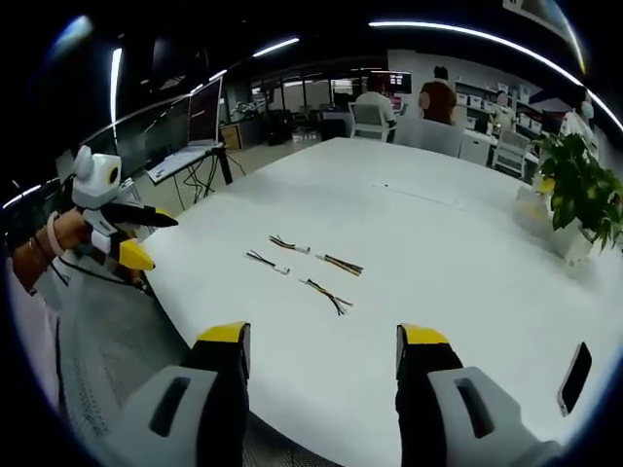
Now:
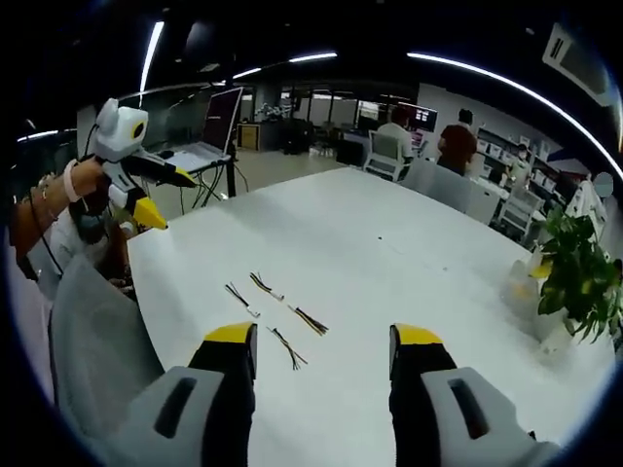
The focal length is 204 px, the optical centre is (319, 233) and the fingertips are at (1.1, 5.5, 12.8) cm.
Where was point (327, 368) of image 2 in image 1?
[372, 307]
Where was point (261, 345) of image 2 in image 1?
[297, 298]
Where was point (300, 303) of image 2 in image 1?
[326, 251]
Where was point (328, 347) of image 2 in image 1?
[369, 286]
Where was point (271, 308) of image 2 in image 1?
[299, 262]
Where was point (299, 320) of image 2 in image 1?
[331, 266]
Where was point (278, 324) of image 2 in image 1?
[311, 274]
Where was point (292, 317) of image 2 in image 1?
[323, 265]
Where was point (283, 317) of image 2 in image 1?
[314, 267]
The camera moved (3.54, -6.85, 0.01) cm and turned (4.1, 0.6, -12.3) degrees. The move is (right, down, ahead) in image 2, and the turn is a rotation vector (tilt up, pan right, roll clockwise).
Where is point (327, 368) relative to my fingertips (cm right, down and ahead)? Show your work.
In image 1: (372, 307)
Lens distortion: too large to triangulate
Depth by eye ~ 25.6 cm
Right of the camera ~ 1.2 cm
Down from the camera ~ 20.0 cm
Offset = (right, down, depth) - fingertips = (1.2, 20.0, 25.6) - (1.1, 5.5, 12.8) = (0.1, 14.5, 12.8) cm
Between the fingers? no
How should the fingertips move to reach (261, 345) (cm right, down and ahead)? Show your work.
In image 1: (297, 298)
Lens distortion: too large to triangulate
Depth by eye ~ 27.4 cm
Right of the camera ~ -9.0 cm
Down from the camera ~ 17.4 cm
Offset = (right, down, depth) - fingertips = (-9.0, 17.4, 27.4) - (1.1, 5.5, 12.8) = (-10.1, 11.9, 14.6) cm
Between the fingers? no
